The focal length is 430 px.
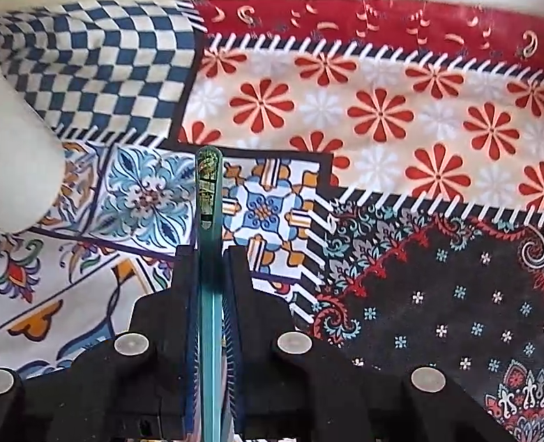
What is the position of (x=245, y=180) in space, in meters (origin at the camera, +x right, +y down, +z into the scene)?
(-0.015, -0.023, 0.244)

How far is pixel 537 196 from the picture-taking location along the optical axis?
0.23 meters

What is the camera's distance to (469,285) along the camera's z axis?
0.707 ft

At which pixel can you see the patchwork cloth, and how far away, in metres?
(425, 126), 0.244 metres

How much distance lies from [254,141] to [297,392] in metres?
0.20

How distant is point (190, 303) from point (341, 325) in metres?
0.14

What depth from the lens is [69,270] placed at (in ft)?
0.77

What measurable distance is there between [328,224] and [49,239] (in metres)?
0.17

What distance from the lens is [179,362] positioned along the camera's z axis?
0.08 m

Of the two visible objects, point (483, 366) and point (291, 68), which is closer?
point (483, 366)

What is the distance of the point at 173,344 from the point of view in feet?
0.27

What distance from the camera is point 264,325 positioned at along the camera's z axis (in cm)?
9.1

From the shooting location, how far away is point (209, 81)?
0.27m

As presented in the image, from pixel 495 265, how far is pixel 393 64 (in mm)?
142

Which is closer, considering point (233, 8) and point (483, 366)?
point (483, 366)

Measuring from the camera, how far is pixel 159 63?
0.923 ft

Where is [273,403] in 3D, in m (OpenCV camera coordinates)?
(0.001, 0.033, 0.074)

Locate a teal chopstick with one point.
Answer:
(208, 196)

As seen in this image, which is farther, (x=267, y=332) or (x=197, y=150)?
(x=197, y=150)
